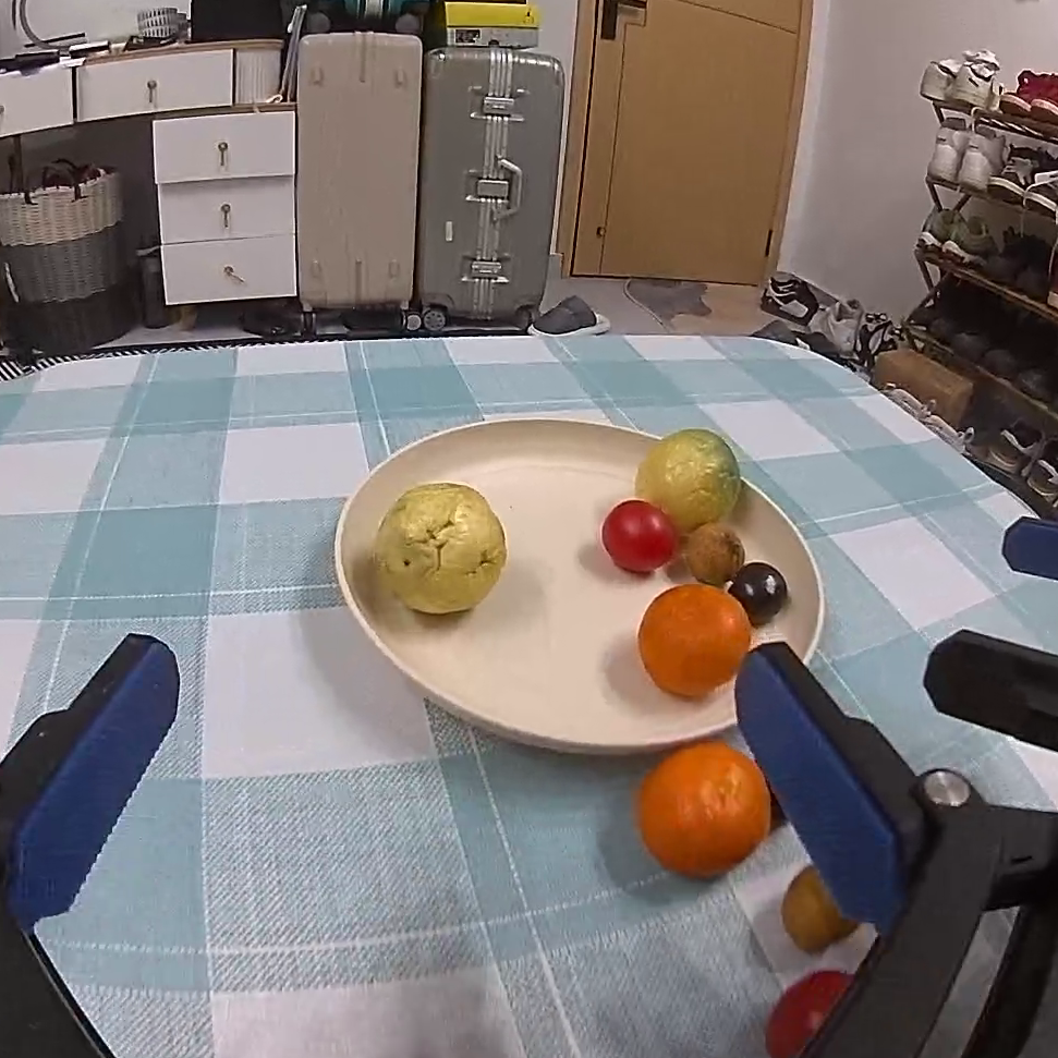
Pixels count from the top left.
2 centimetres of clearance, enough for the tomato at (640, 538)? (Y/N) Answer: N
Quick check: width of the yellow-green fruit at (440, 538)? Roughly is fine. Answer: Approximately 6 centimetres.
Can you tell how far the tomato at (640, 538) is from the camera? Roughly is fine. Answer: That's 32 centimetres.
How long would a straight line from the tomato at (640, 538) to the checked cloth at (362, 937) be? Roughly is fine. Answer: Close to 22 centimetres.
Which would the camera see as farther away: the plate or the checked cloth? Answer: The plate is the farther one.
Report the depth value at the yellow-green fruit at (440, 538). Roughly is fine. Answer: The depth is 27 centimetres.
